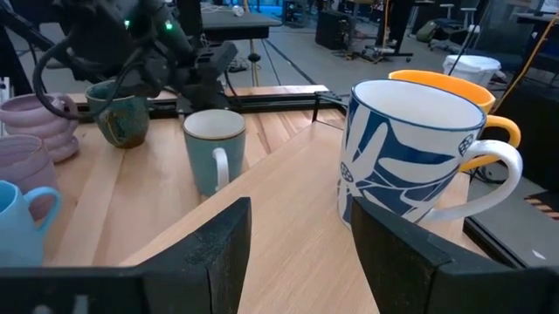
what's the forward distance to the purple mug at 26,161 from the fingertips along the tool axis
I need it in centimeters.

23.1 cm.

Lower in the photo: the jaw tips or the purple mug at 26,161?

The jaw tips.

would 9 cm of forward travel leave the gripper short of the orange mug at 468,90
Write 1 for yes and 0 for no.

1

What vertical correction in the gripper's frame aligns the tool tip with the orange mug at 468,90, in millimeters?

23 mm up.

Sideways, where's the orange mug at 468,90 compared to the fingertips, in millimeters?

170 mm to the right.

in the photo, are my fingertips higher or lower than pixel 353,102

Lower.

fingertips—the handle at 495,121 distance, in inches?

8.6 in.

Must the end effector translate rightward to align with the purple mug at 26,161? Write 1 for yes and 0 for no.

0

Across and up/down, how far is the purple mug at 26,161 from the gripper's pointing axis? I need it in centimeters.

32.6 cm to the left, then 7.1 cm down.

